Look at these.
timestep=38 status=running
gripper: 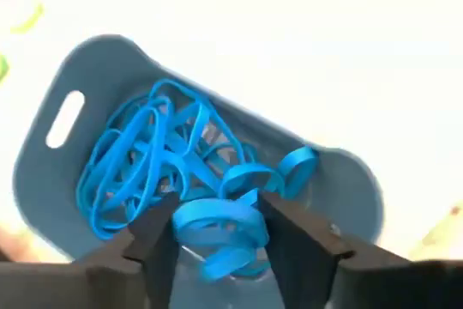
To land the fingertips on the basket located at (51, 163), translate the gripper 8.6 centimeters left, 0.0 centimeters up and 4.4 centimeters forward.
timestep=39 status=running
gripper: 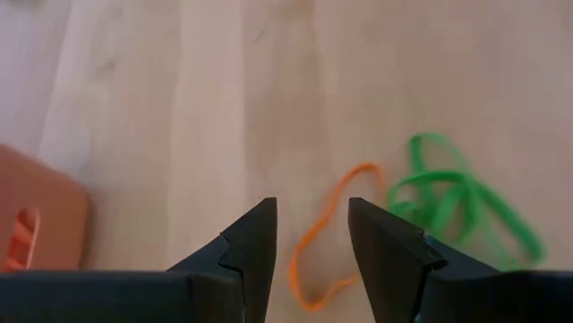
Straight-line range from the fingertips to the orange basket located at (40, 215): 12.6 centimeters.
